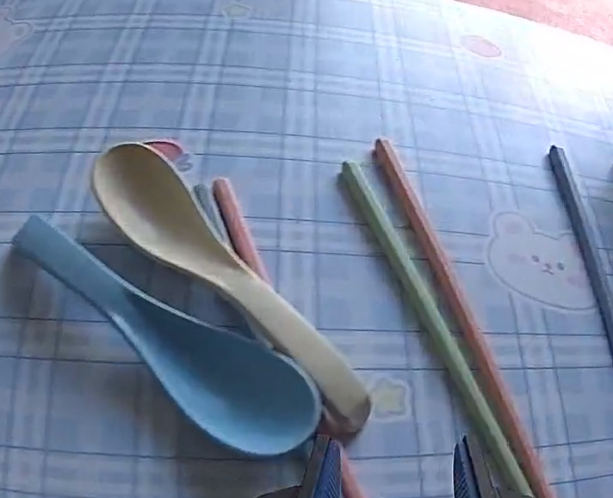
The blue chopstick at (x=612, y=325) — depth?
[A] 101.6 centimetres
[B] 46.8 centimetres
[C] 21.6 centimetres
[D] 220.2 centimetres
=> C
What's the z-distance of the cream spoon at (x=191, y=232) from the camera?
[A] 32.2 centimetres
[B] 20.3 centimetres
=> B
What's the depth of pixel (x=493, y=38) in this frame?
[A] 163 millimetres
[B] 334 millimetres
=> B
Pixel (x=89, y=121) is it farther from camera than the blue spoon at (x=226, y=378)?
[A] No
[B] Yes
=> B
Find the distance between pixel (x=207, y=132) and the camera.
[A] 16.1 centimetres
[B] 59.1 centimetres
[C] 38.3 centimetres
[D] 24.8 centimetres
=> D
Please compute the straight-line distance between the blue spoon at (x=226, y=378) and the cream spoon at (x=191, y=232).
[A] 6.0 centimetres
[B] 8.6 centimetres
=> A
